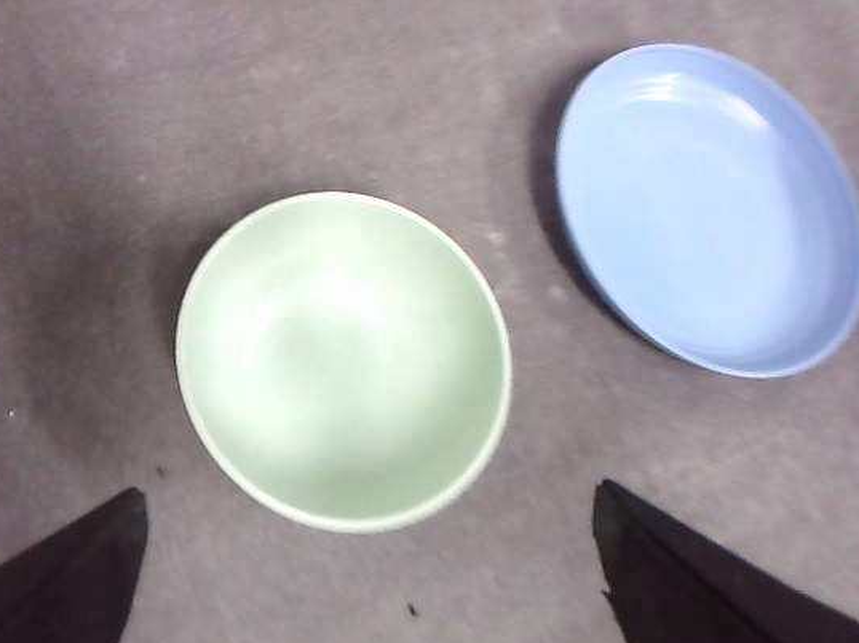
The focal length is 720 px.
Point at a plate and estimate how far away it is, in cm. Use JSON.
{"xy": [712, 209], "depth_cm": 42.7}
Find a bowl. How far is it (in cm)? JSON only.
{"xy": [344, 358], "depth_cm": 33.1}
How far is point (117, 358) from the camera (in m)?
0.316
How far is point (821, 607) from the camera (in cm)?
8.1
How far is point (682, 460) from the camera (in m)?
0.380
